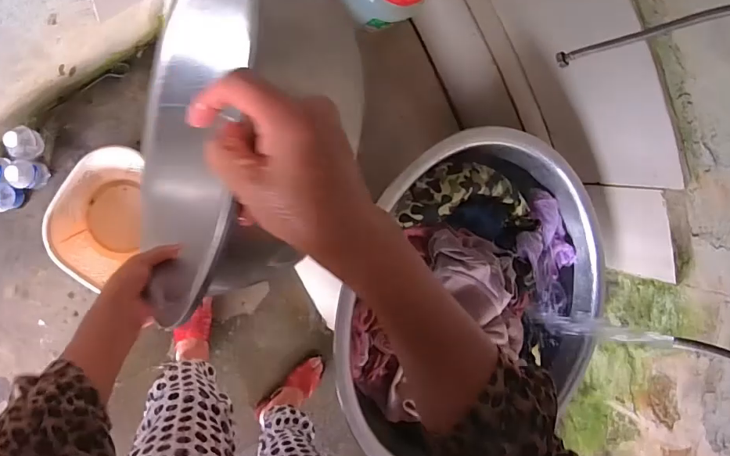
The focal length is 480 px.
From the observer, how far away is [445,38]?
1095 mm

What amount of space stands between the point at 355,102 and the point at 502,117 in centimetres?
82.1

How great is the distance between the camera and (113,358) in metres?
0.42

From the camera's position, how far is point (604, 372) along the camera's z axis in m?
1.35

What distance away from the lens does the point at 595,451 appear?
4.957 feet

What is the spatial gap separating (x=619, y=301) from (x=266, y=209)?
1265 mm

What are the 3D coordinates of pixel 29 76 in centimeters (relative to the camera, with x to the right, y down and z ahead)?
(-60.8, -30.1, 71.5)

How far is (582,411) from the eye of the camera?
154.3 cm

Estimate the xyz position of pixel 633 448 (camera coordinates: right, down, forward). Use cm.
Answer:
(98.8, 69.9, 134.8)

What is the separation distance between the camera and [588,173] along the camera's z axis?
1085 millimetres

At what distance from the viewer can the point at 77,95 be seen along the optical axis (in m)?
1.03

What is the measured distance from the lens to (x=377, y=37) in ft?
3.42

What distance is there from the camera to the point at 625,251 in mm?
1129

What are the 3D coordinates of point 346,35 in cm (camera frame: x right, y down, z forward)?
(-0.8, -16.3, 39.0)

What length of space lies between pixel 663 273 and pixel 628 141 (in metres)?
0.34
